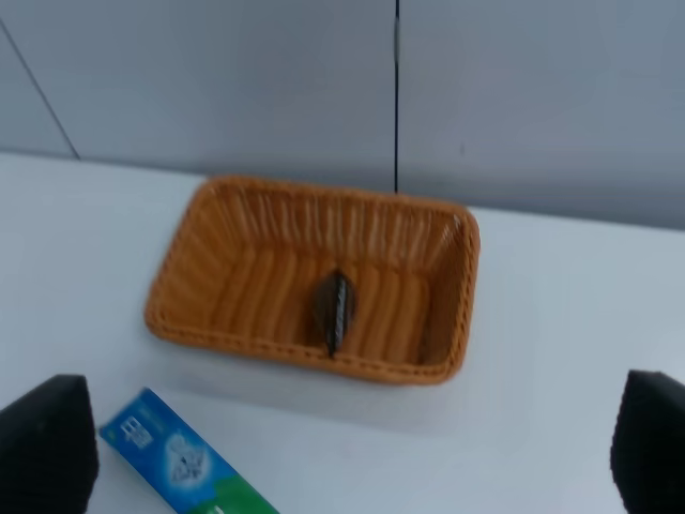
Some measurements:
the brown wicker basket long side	29.6 centimetres
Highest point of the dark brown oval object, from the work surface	11.5 centimetres
